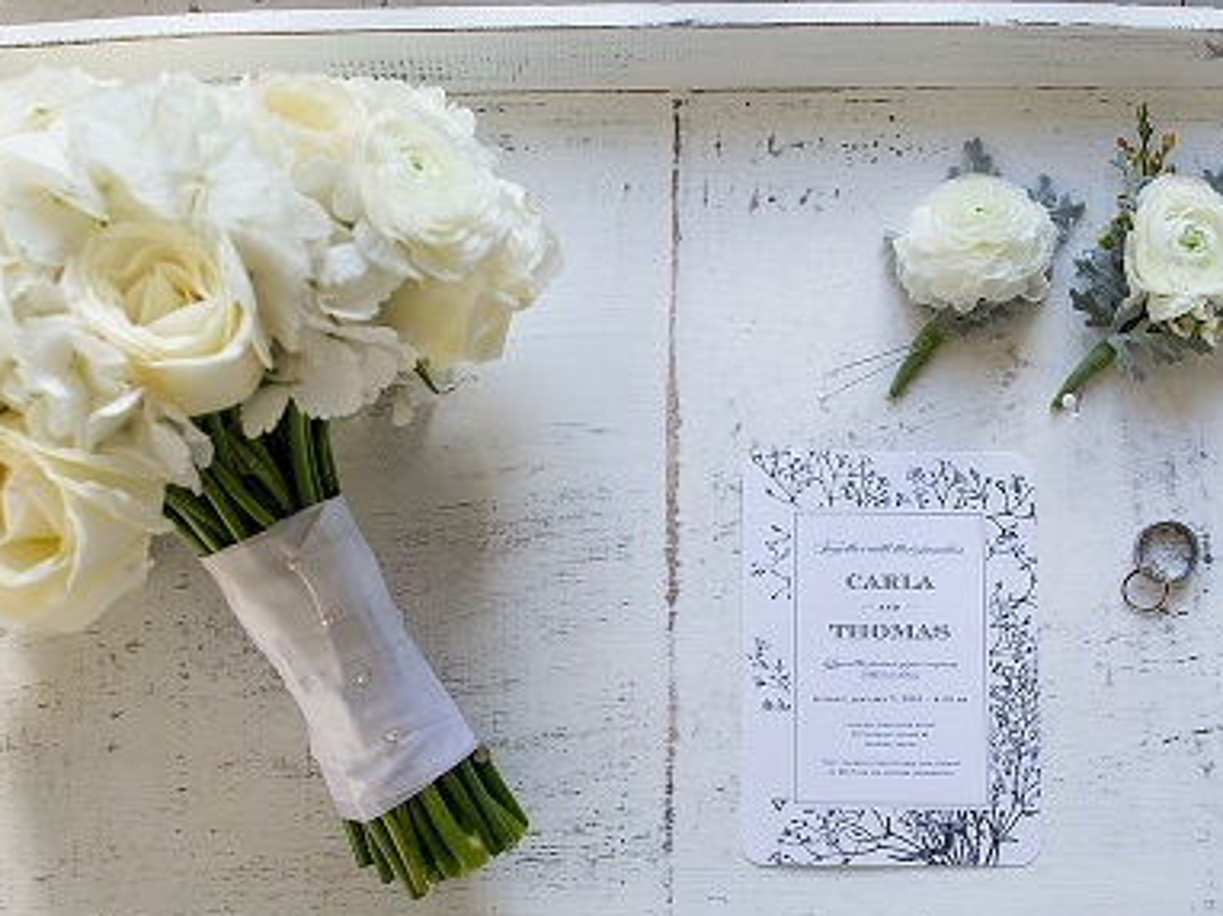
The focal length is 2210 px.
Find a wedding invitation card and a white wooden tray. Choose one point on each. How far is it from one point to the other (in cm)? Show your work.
Wedding invitation card: pixel (888, 658), depth ≈ 96.0 cm
White wooden tray: pixel (613, 622), depth ≈ 96.7 cm
Difference across the image ≈ 12.1 cm
Depth difference = 96.7 - 96.0 = 0.7 cm
Total distance = √(difference across the image² + depth difference²) = √(12.1² + 0.7²) = 12.1 cm
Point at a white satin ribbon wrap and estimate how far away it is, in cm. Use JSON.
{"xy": [344, 658], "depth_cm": 89.6}
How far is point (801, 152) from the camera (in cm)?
98.9
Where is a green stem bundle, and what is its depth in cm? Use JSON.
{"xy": [264, 504], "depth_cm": 87.6}
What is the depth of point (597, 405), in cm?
97.5
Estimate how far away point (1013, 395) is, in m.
0.976
